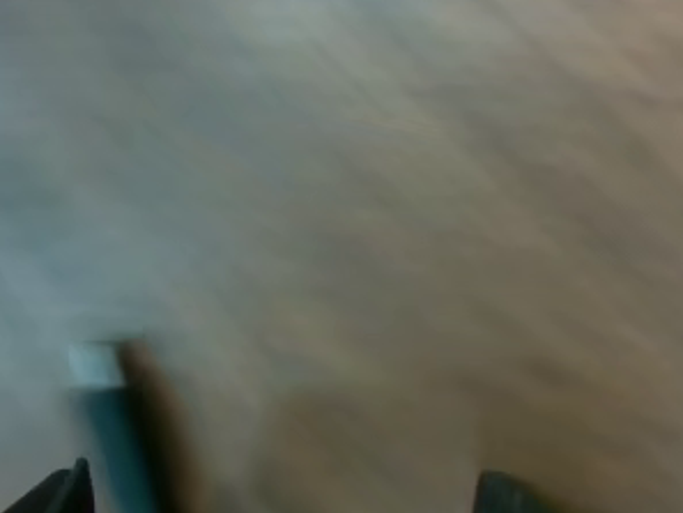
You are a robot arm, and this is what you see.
Is pixel 594,132 or pixel 175,327 the nearer one? Format: JSON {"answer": "pixel 594,132"}
How much distance separates the camera from pixel 238,468? In millimeters, please. A rough figure will do. Format: JSON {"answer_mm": 112}
the depth at pixel 541,378? In millimeters, please. A rough figure will do. Format: JSON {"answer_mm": 96}
does pixel 539,203 exceed 200 mm in distance from the camera
Format: JSON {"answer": false}
Check whether the distance from the camera to pixel 589,37 exceeds 180 mm. Format: JSON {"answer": false}
How far is pixel 649,424 from where the picture was taken? In millimeters, please. A rough figure will do. Format: JSON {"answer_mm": 93}
